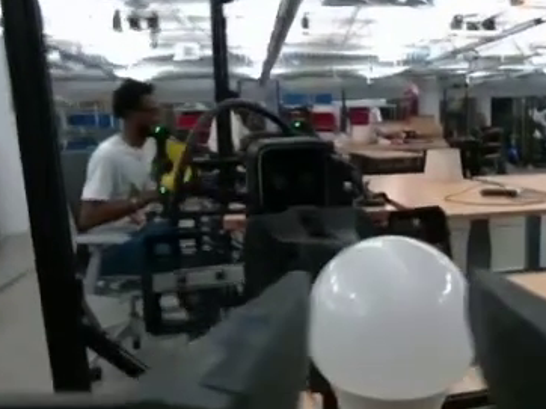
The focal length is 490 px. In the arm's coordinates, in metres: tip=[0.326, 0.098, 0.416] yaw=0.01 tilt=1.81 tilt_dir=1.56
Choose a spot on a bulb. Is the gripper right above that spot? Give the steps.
Bulb: pixel (391, 322)
Spot straight below the gripper: below the picture
Error right in the picture ≈ 0.004 m
Error up in the picture ≈ 0.038 m
Picture right, in the arm's axes = (cos(yaw), sin(yaw)) = (cos(0.01), sin(0.01)) = (1.000, 0.010)
Picture up, in the arm's axes = (-sin(yaw), cos(yaw)) = (-0.010, 1.000)
Move = error right × picture right + error up × picture up = 0.004 × (1.000, 0.010) + 0.038 × (-0.010, 1.000) = (0.004, 0.038) m
New position = tip + move = (0.326, 0.098) + (0.004, 0.038) = (0.330, 0.136) m
Distance to move = √(0.004² + 0.038²) = 0.038 m
Lined up (within 0.02 m)? 0.038 ≥ 0.02, so no
